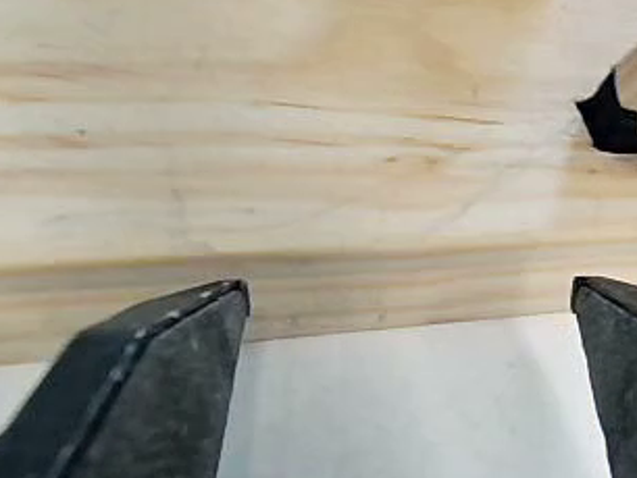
What is the Euclidean distance between the surface at (x=279, y=441) and the surface at (x=592, y=148)? Measure in centimetres. A rough figure will do. Spell it out. eight centimetres
Find the depth of the surface at (x=240, y=42). Measure in centimetres. A rough figure will do. Spell it out. twelve centimetres
Need depth of the surface at (x=592, y=148) from the camera. Measure in centimetres. A rough figure will do. Spell it out. twelve centimetres
what depth is the surface at (x=279, y=441) at
Measure in centimetres. A rough figure will do. Spell it out. ten centimetres
Please report the distance between the lens and the surface at (x=471, y=210). Measure in centimetres. A rough figure will do. Spell it out. eleven centimetres
